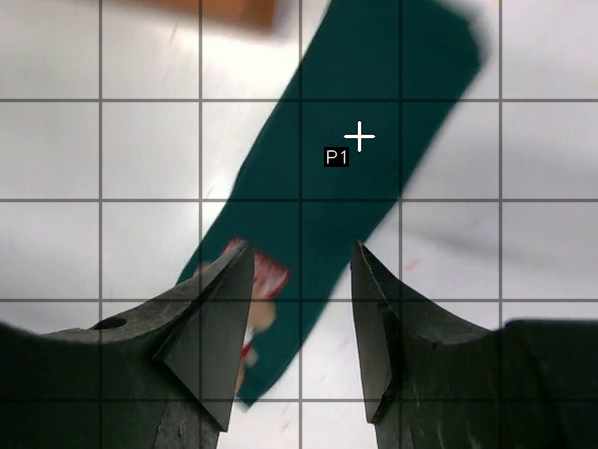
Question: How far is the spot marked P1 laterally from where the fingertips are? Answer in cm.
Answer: 2.9 centimeters to the right.

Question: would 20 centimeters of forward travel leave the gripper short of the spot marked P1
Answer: No.

